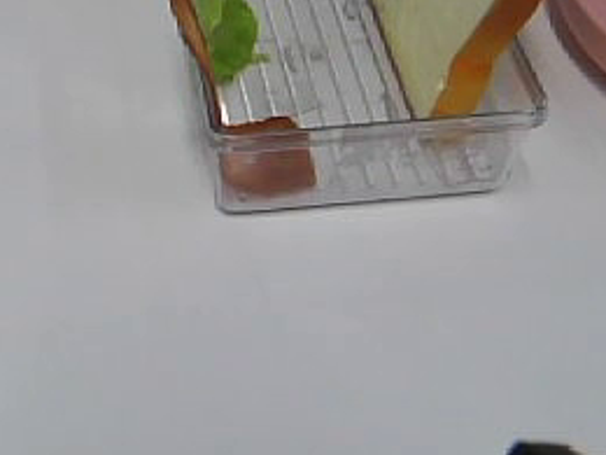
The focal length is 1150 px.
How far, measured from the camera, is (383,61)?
54.8 cm

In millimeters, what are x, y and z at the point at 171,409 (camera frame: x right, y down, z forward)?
(-47, 66, 412)

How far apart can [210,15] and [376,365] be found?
0.526ft

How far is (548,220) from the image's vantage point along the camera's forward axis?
1.622 feet

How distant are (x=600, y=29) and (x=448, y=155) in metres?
0.111

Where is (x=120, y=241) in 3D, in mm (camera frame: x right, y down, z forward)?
(-74, 6, 461)

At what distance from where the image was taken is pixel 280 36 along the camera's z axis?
55.4cm

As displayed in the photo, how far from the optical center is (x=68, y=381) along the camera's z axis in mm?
415

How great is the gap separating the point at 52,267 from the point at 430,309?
5.84 inches

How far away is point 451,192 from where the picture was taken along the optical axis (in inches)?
19.55

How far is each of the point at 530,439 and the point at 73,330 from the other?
169 mm

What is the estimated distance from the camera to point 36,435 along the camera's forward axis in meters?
0.399

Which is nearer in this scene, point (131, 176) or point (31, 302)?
point (31, 302)

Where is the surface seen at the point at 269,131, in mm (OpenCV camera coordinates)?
(-13, -37, 446)

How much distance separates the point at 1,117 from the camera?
1.642ft

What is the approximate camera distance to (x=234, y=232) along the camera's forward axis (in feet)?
1.545

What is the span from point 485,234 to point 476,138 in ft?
0.137

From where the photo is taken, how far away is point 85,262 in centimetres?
45.2

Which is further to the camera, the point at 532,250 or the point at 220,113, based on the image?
the point at 532,250

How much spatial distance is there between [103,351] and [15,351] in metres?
0.033
